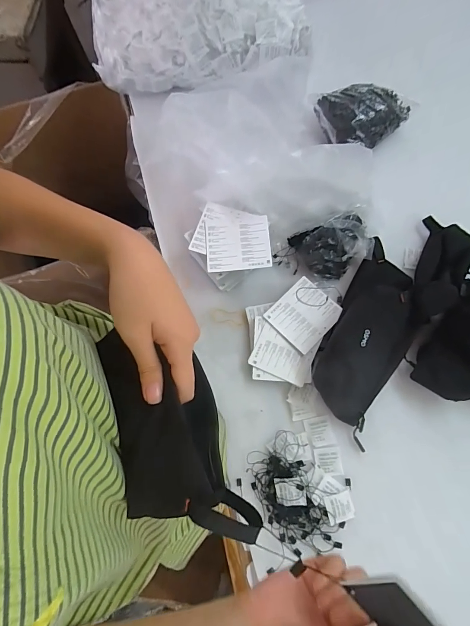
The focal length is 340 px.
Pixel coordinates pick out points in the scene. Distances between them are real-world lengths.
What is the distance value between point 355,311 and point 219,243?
23.2cm

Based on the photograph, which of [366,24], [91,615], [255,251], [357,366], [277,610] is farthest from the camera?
[366,24]

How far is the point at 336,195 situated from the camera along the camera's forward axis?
52.8 cm

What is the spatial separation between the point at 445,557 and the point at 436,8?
108.9cm

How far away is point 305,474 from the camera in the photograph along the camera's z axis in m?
0.49

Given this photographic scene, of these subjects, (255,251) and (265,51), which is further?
(265,51)

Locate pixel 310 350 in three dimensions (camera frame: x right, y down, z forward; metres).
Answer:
(0.118, 0.058, 0.522)

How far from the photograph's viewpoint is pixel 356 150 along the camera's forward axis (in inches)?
20.58

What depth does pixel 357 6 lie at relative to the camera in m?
0.72

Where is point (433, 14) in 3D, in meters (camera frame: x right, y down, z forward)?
(0.453, -0.684, 0.768)

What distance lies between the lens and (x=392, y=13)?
73.8 centimetres

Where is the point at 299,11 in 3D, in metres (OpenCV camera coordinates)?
(0.116, -0.547, 0.609)

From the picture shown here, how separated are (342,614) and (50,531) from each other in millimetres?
205

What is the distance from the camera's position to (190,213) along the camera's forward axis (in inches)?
24.38

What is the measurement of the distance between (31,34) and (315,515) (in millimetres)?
1641

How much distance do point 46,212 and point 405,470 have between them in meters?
0.57

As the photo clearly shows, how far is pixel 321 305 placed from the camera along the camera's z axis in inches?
21.41

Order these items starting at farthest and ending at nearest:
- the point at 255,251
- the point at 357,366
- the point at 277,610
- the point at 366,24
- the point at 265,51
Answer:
the point at 366,24, the point at 265,51, the point at 255,251, the point at 357,366, the point at 277,610

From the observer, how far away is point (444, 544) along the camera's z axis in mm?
474

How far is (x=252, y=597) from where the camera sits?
25.6cm

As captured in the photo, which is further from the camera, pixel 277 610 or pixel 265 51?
pixel 265 51

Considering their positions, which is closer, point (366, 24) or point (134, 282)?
point (134, 282)

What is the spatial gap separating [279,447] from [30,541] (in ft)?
1.24
